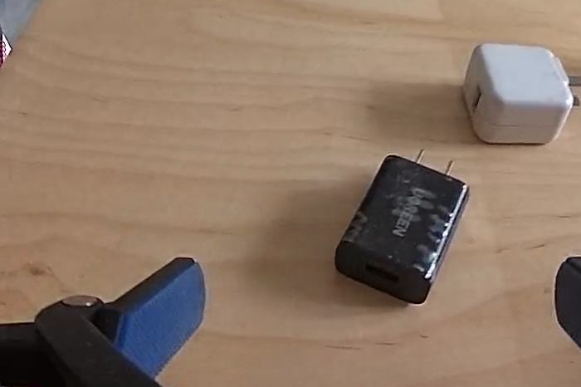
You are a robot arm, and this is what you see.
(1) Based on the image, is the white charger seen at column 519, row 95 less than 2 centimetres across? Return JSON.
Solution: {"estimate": false}
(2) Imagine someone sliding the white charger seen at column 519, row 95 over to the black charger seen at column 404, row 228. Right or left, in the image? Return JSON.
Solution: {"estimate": "left"}
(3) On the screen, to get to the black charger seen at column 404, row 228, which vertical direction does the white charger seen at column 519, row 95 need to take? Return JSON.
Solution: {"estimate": "down"}
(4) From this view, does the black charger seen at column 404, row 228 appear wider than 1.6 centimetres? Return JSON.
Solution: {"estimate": true}
